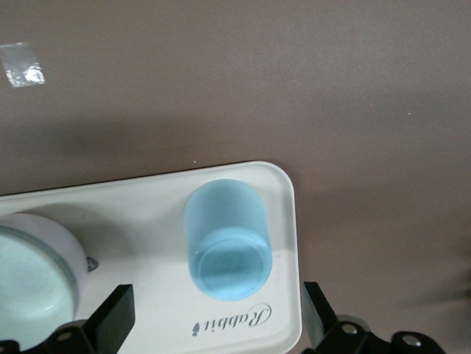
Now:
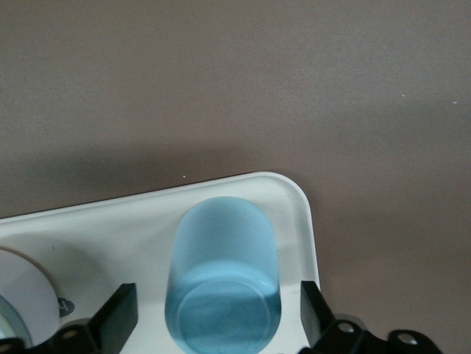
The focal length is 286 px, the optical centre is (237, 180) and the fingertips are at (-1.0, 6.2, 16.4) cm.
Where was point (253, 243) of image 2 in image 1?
[253, 215]
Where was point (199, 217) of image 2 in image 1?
[208, 195]
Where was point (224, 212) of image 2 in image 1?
[228, 192]
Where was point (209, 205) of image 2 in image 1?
[215, 186]
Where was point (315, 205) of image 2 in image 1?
[297, 188]
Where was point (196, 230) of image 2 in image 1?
[209, 205]
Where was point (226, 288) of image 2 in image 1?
[236, 245]
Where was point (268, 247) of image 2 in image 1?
[262, 219]
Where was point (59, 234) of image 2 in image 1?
[87, 205]
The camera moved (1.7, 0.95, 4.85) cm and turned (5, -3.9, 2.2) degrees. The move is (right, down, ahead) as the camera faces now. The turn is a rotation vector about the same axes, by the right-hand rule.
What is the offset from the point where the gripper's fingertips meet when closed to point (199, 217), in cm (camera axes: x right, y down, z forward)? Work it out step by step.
In image 1: (208, 195)
Lens distortion: small
Corrected for the turn = (208, 195) rotated by (-5, 3.9, -2.2) degrees = (228, 221)
Shift in x = 228 − 199 = 29 px
Pixels from centre = 228 − 237 = -9 px
Depth = (focal length × move right − pixels from centre × move ahead) / shift = (286 × 1.7 − (-9) × 4.85) / 29 = (486.2 − (-43.65)) / 29 = 529.85 / 29 = 18.3 cm
Right of the camera = (x − centre x) × depth / focal length = (199 − 237) × 18.3 / 286 = -2.4 cm
Down from the camera = (y − centre y) × depth / focal length = (217 − 180) × 18.3 / 286 = 2.4 cm
From the fingertips = (right, down, depth) − fingertips = (-2.4, 2.4, 18.3) − (-1.0, 6.2, 16.4) = (-1.4, -3.8, 1.9) cm
Between the fingers? no
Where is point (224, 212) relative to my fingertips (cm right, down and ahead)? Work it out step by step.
In image 1: (228, 192)
Lens distortion: small
Corrected for the turn = (228, 192) rotated by (-5, 3.9, -2.2) degrees = (248, 217)
Shift in x = 248 − 224 = 24 px
Pixels from centre = 248 − 237 = 11 px
Depth = (focal length × move right − pixels from centre × move ahead) / shift = (286 × 1.7 − 11 × 4.85) / 24 = (486.2 − 53.35) / 24 = 432.85 / 24 = 18.0 cm
Right of the camera = (x − centre x) × depth / focal length = (224 − 237) × 18.0 / 286 = -0.8 cm
Down from the camera = (y − centre y) × depth / focal length = (212 − 180) × 18.0 / 286 = 2.0 cm
From the fingertips = (right, down, depth) − fingertips = (-0.8, 2.0, 18.0) − (-1.0, 6.2, 16.4) = (0.2, -4.2, 1.6) cm
Between the fingers? no
